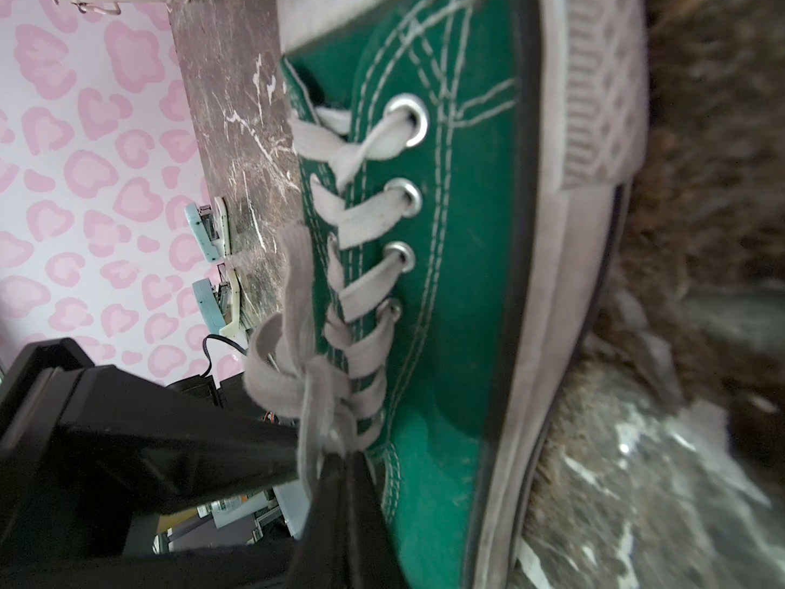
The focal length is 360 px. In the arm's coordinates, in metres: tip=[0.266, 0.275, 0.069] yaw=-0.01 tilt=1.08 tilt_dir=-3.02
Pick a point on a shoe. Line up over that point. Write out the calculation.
Shoe: pixel (466, 69)
Where the gripper would land: (432, 420)
Gap right in the image ≈ -0.006 m (measured parallel to the ground, though from here the point appears right of the landing spot)
Gap up in the image ≈ 0.086 m
Image right, in the arm's axes = (cos(yaw), sin(yaw)) = (cos(-0.01), sin(-0.01)) = (1.000, -0.010)
Image up, in the arm's axes = (-sin(yaw), cos(yaw)) = (0.010, 1.000)
Move = gap right × image right + gap up × image up = -0.006 × (1.000, -0.010) + 0.086 × (0.010, 1.000) = (-0.005, 0.086) m
Target = tip + move = (0.266, 0.275) + (-0.005, 0.086) = (0.261, 0.361) m
Distance to move = √((-0.005)² + 0.086²) = 0.086 m
Lined up before moving (within 0.02 m)? 0.086 ≥ 0.02, so no
